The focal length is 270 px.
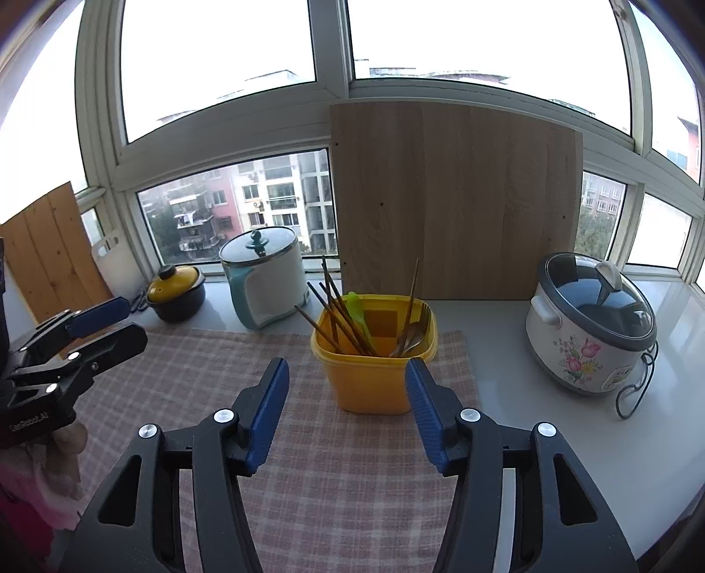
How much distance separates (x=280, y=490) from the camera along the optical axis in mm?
274

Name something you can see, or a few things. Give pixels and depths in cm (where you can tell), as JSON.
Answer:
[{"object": "floral cooker", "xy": [590, 317]}, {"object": "yellow plastic holder", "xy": [375, 375], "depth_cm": 29.0}, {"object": "wooden board", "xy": [453, 198], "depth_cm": 46.8}, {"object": "spoon", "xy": [412, 336], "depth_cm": 35.9}, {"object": "green utensil", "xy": [357, 312], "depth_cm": 36.6}, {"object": "pink checked cloth", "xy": [330, 462], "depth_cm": 30.8}]

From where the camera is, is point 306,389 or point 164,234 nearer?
point 306,389

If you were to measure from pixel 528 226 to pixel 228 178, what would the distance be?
28.03 inches

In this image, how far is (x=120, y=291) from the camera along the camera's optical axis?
0.608 meters

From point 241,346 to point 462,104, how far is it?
2.072 feet

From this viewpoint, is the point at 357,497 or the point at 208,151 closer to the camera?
the point at 357,497

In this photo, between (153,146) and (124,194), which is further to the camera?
(124,194)

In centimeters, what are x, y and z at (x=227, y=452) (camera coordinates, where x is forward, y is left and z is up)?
(6.5, 3.6, -4.8)

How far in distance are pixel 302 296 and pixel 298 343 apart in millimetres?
117

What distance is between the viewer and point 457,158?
0.431m

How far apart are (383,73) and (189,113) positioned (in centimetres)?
45.4

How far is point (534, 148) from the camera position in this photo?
1.264ft

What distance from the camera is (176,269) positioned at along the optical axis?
565mm

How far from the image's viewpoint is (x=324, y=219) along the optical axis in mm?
656

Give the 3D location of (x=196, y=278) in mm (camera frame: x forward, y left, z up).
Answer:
(585, 366, 36)

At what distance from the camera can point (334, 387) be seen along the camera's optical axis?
33.5 centimetres

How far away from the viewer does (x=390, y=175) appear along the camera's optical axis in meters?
0.467
